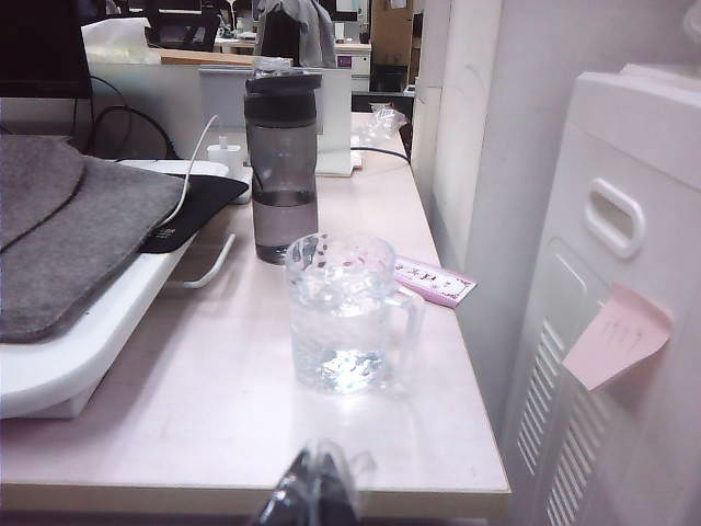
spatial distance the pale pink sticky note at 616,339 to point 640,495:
11 cm.
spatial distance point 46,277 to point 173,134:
46 cm.
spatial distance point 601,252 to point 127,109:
66 cm.
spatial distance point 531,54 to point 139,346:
43 cm.
